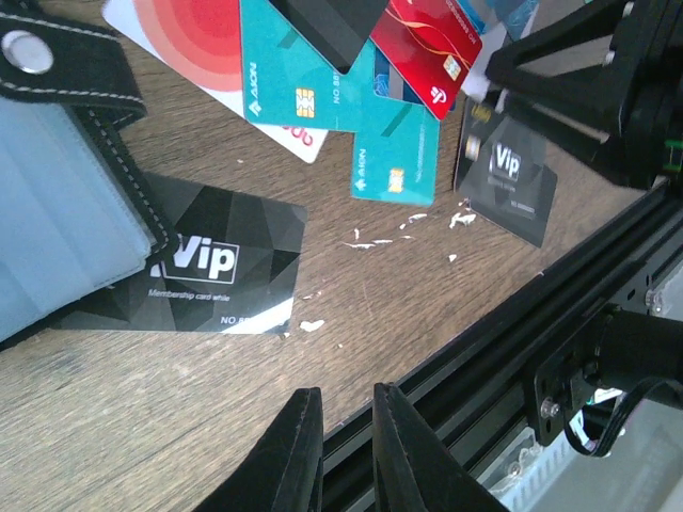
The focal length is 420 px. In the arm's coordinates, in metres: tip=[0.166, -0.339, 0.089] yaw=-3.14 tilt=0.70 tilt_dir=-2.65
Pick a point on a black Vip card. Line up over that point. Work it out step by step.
Black Vip card: at (224, 267)
Going straight down, the gripper lands at: (220, 330)
Error right in the image ~ 0.002 m
Error up in the image ~ 0.025 m
Image right, in the arm's axes = (cos(yaw), sin(yaw)) = (cos(-3.14), sin(-3.14)) = (-1.000, -0.002)
Image up, in the arm's axes = (-sin(yaw), cos(yaw)) = (0.002, -1.000)
Move = error right * image right + error up * image up = 0.002 * (-1.000, -0.002) + 0.025 * (0.002, -1.000) = (-0.002, -0.025) m
New position = tip + move = (0.166, -0.339) + (-0.002, -0.025) = (0.164, -0.364) m
Length of the move = sqrt((-0.002)**2 + (-0.025)**2) = 0.025 m
Lined up already (within 0.02 m)? 0.025 >= 0.02, so no
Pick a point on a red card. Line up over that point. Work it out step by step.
Red card: at (432, 43)
Going straight down, the gripper lands at: (220, 330)
Error right in the image ~ 0.109 m
Error up in the image ~ 0.126 m
Image right, in the arm's axes = (cos(yaw), sin(yaw)) = (cos(-3.14), sin(-3.14)) = (-1.000, -0.002)
Image up, in the arm's axes = (-sin(yaw), cos(yaw)) = (0.002, -1.000)
Move = error right * image right + error up * image up = 0.109 * (-1.000, -0.002) + 0.126 * (0.002, -1.000) = (-0.109, -0.126) m
New position = tip + move = (0.166, -0.339) + (-0.109, -0.126) = (0.057, -0.465) m
Length of the move = sqrt((-0.109)**2 + (-0.126)**2) = 0.167 m
Lined up already (within 0.02 m)? 0.167 >= 0.02, so no
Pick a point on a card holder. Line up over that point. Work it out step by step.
Card holder: at (53, 203)
Going straight down, the gripper lands at: (220, 330)
Error right in the image ~ -0.050 m
Error up in the image ~ 0.049 m
Image right, in the arm's axes = (cos(yaw), sin(yaw)) = (cos(-3.14), sin(-3.14)) = (-1.000, -0.002)
Image up, in the arm's axes = (-sin(yaw), cos(yaw)) = (0.002, -1.000)
Move = error right * image right + error up * image up = -0.050 * (-1.000, -0.002) + 0.049 * (0.002, -1.000) = (0.050, -0.049) m
New position = tip + move = (0.166, -0.339) + (0.050, -0.049) = (0.216, -0.388) m
Length of the move = sqrt(0.050**2 + (-0.049)**2) = 0.070 m
Lined up already (within 0.02 m)? 0.070 >= 0.02, so no
